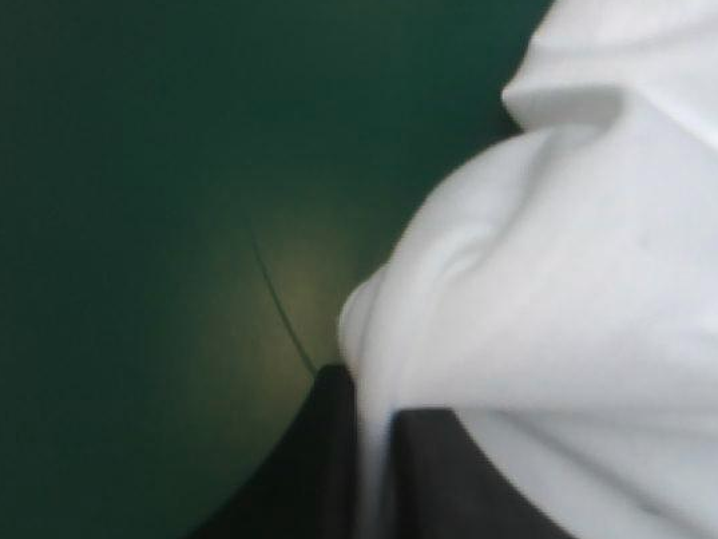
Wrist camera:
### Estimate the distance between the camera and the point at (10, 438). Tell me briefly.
Estimated at 26.6 centimeters.

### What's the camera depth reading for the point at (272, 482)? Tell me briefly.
Estimated at 8.1 centimeters.

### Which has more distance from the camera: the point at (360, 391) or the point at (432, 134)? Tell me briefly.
It's the point at (432, 134).

